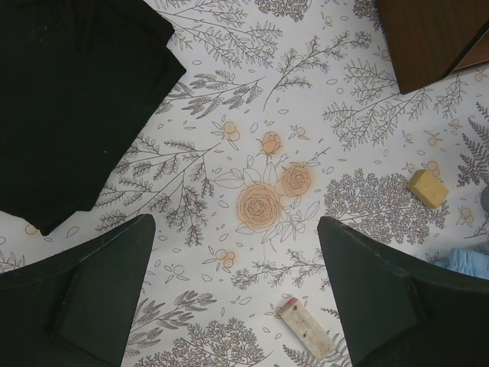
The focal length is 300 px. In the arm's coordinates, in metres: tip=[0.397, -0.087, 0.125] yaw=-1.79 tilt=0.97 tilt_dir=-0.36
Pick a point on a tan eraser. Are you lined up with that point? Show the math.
Tan eraser: at (294, 313)
Spot straight below the gripper: (212, 217)
Error right in the image ~ 0.068 m
Error up in the image ~ -0.080 m
Image right, in the arm's axes = (cos(yaw), sin(yaw)) = (cos(-1.79), sin(-1.79)) = (-0.217, -0.976)
Image up, in the arm's axes = (-sin(yaw), cos(yaw)) = (0.976, -0.217)
Move = error right * image right + error up * image up = 0.068 * (-0.217, -0.976) + (-0.080) * (0.976, -0.217) = (-0.093, -0.049) m
Target = tip + move = (0.397, -0.087) + (-0.093, -0.049) = (0.304, -0.136) m
Length of the move = sqrt((-0.093)**2 + (-0.049)**2) = 0.105 m
Lined up (within 0.02 m)? 0.105 >= 0.02, so no
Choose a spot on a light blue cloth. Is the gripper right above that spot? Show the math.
Light blue cloth: at (471, 263)
Spot straight below the gripper: (212, 217)
Error right in the image ~ 0.215 m
Error up in the image ~ -0.038 m
Image right, in the arm's axes = (cos(yaw), sin(yaw)) = (cos(-1.79), sin(-1.79)) = (-0.217, -0.976)
Image up, in the arm's axes = (-sin(yaw), cos(yaw)) = (0.976, -0.217)
Move = error right * image right + error up * image up = 0.215 * (-0.217, -0.976) + (-0.038) * (0.976, -0.217) = (-0.084, -0.202) m
Target = tip + move = (0.397, -0.087) + (-0.084, -0.202) = (0.313, -0.289) m
Length of the move = sqrt((-0.084)**2 + (-0.202)**2) = 0.219 m
Lined up (within 0.02 m)? 0.219 >= 0.02, so no
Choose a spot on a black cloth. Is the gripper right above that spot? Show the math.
Black cloth: at (89, 68)
Spot straight below the gripper: (212, 217)
Error right in the image ~ -0.097 m
Error up in the image ~ 0.112 m
Image right, in the arm's axes = (cos(yaw), sin(yaw)) = (cos(-1.79), sin(-1.79)) = (-0.217, -0.976)
Image up, in the arm's axes = (-sin(yaw), cos(yaw)) = (0.976, -0.217)
Move = error right * image right + error up * image up = -0.097 * (-0.217, -0.976) + 0.112 * (0.976, -0.217) = (0.130, 0.070) m
Target = tip + move = (0.397, -0.087) + (0.130, 0.070) = (0.527, -0.017) m
Length of the move = sqrt(0.130**2 + 0.070**2) = 0.148 m
Lined up (within 0.02 m)? 0.148 >= 0.02, so no
